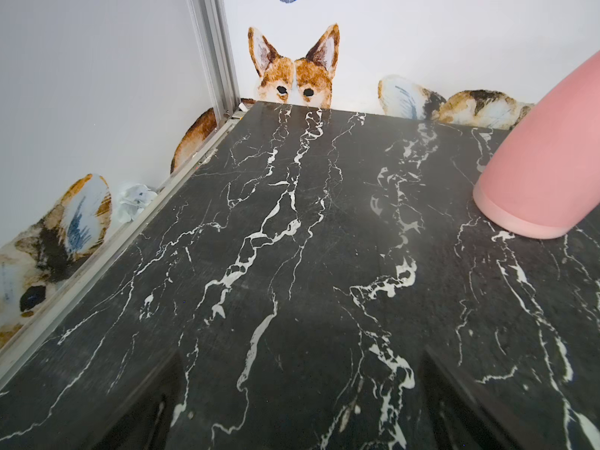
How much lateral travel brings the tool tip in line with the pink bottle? Right by 0.189 m
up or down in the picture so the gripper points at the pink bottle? Up
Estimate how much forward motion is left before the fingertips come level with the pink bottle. 0.117 m
